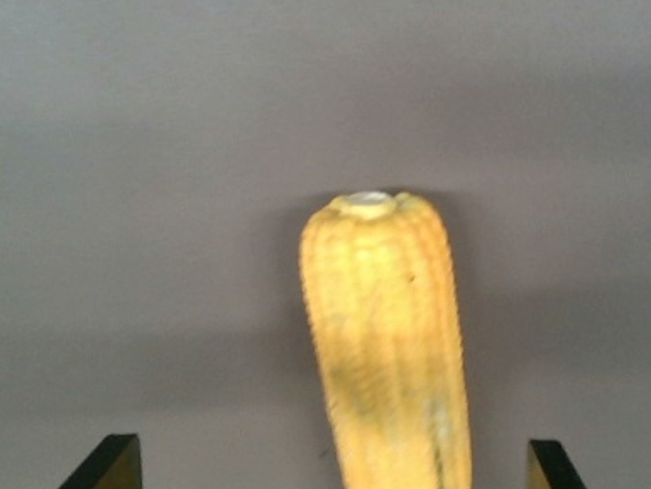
* **lens-to-surface at <48, 359> distance:** 26.7 cm
* **corn pixel:** <389, 366>
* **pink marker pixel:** not in view
* **the surface at <389, 401> z-depth:** 21.1 cm
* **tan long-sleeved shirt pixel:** not in frame
